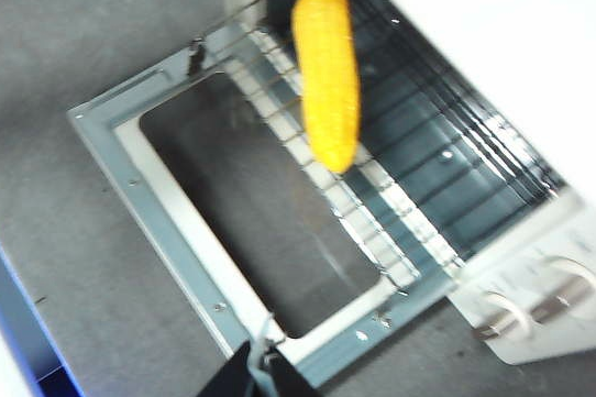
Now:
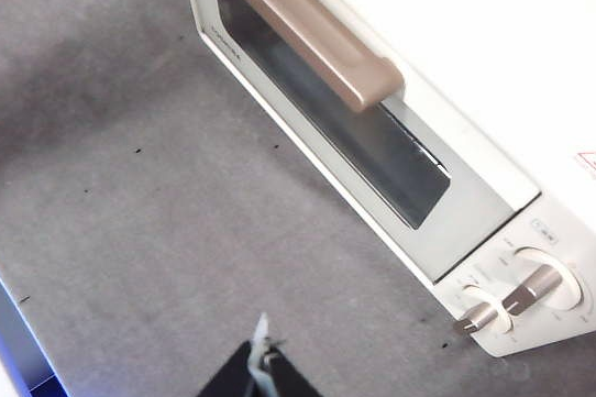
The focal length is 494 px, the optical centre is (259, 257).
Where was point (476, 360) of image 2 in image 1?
[493, 369]
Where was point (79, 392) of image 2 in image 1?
[95, 393]
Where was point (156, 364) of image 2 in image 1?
[173, 367]
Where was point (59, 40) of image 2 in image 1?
[79, 36]
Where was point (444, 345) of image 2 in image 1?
[460, 354]
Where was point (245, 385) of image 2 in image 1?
on the gripper
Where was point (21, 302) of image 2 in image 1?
[37, 303]
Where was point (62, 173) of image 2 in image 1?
[80, 171]
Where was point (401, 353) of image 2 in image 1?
[419, 362]
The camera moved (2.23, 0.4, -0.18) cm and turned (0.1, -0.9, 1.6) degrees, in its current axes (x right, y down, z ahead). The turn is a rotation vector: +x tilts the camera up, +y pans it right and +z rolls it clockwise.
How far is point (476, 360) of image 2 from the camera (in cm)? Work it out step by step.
In image 1: (493, 369)
Lens distortion: small
Corrected for the turn = (493, 369) rotated by (-0.1, 0.9, -1.6) degrees = (506, 364)
Shift in x = 506 − 476 = 30 px
Pixels from centre = 506 − 259 = 247 px
Depth = (focal length × move right − pixels from centre × move ahead) / shift = (494 × 2.23 − 247 × (-0.18)) / 30 = (1101.62 − (-44.46)) / 30 = 1146.08 / 30 = 38.2 cm
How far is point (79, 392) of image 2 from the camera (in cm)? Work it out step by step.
In image 1: (95, 393)
Lens distortion: small
Corrected for the turn = (95, 393) rotated by (-0.1, 0.9, -1.6) degrees = (107, 398)
Shift in x = 107 − 79 = 28 px
Pixels from centre = 107 − 259 = -152 px
Depth = (focal length × move right − pixels from centre × move ahead) / shift = (494 × 2.23 − (-152) × (-0.18)) / 28 = (1101.62 − 27.36) / 28 = 1074.26 / 28 = 38.4 cm
